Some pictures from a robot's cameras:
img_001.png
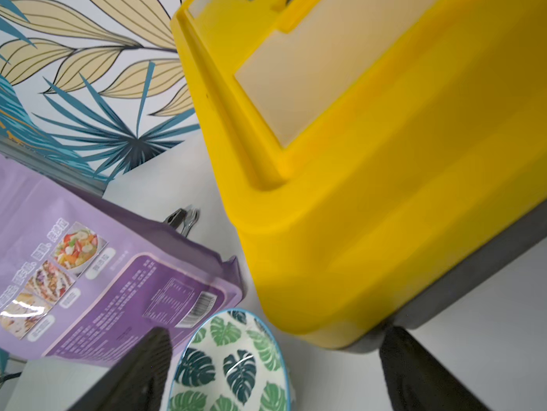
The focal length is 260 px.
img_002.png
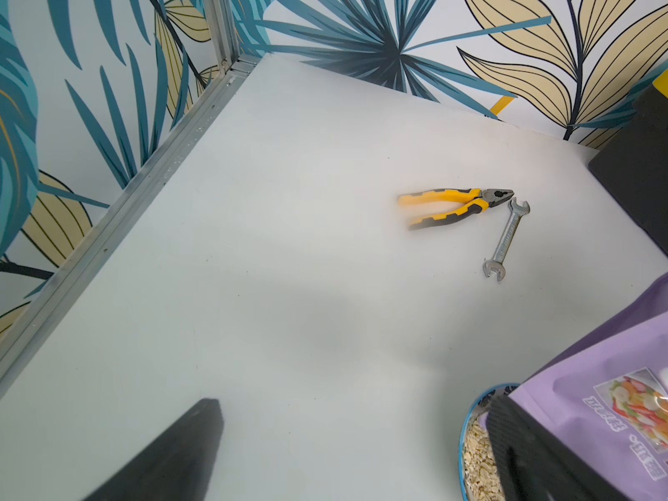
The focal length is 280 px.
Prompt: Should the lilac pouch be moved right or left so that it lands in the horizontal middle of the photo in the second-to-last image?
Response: right

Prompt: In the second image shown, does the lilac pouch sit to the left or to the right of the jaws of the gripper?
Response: right

